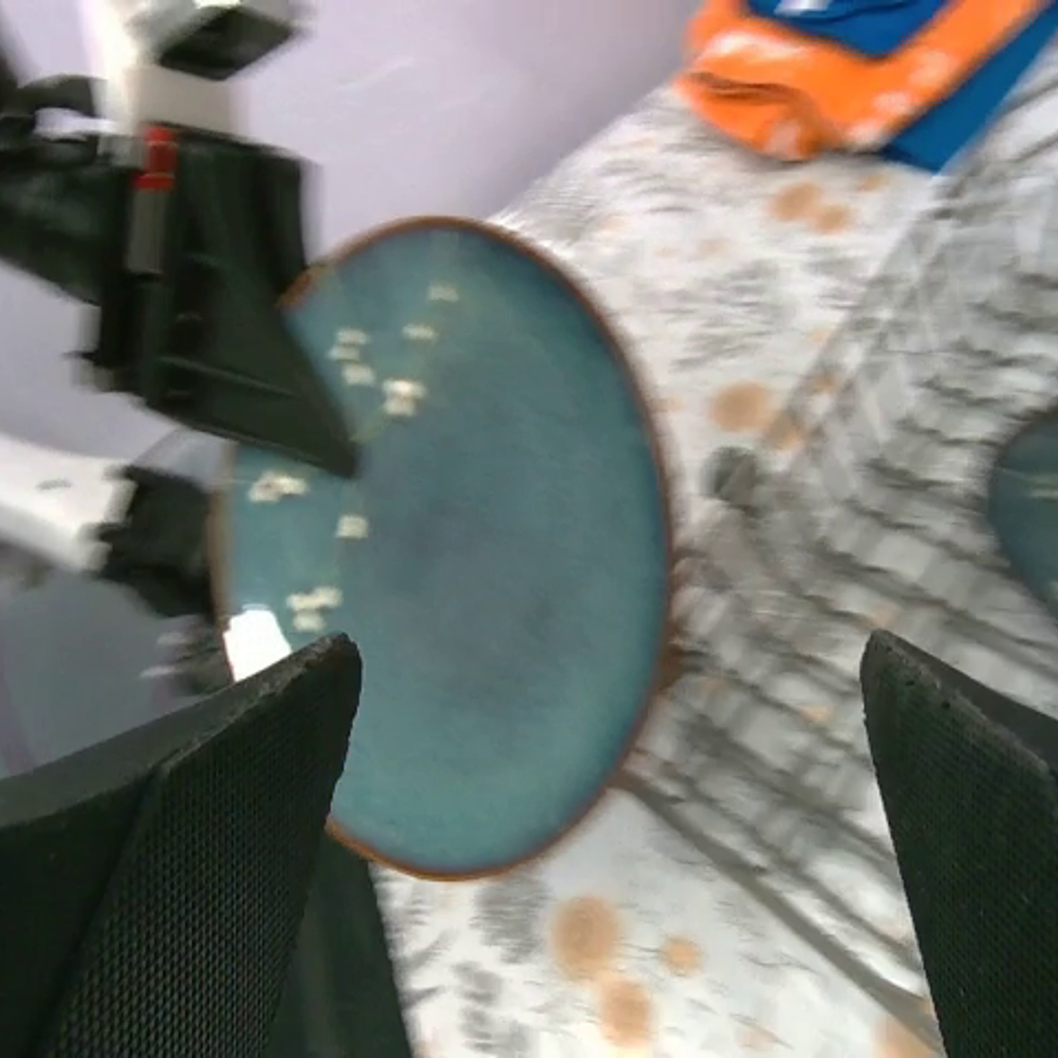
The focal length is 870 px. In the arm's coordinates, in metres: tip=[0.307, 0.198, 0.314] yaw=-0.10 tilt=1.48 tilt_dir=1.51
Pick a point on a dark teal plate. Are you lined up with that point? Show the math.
Dark teal plate: pixel (490, 560)
Where the gripper would land if lowered straight down: (911, 931)
Offset right in the picture ≈ -0.079 m
Offset up in the picture ≈ 0.082 m
Picture right, in the arm's axes = (cos(yaw), sin(yaw)) = (cos(-0.10), sin(-0.10)) = (0.995, -0.100)
Picture up, in the arm's axes = (-sin(yaw), cos(yaw)) = (0.100, 0.995)
Move = offset right × picture right + offset up × picture up = -0.079 × (0.995, -0.100) + 0.082 × (0.100, 0.995) = (-0.070, 0.089) m
Goal = tip + move = (0.307, 0.198) + (-0.070, 0.089) = (0.237, 0.287) m
Length of the move = √((-0.070)² + 0.089²) = 0.113 m
Lined up (within 0.02 m)? 0.113 ≥ 0.02, so no
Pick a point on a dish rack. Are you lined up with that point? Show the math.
Dish rack: pixel (832, 541)
Where the gripper would land if lowered straight down: (911, 931)
Offset right in the picture ≈ -0.006 m
Offset up in the picture ≈ 0.199 m
Picture right, in the arm's axes = (cos(yaw), sin(yaw)) = (cos(-0.10), sin(-0.10)) = (0.995, -0.100)
Picture up, in the arm's axes = (-sin(yaw), cos(yaw)) = (0.100, 0.995)
Move = offset right × picture right + offset up × picture up = -0.006 × (0.995, -0.100) + 0.199 × (0.100, 0.995) = (0.014, 0.199) m
Goal = tip + move = (0.307, 0.198) + (0.014, 0.199) = (0.321, 0.397) m
Length of the move = √(0.014² + 0.199²) = 0.199 m
Lined up (within 0.02 m)? 0.199 ≥ 0.02, so no
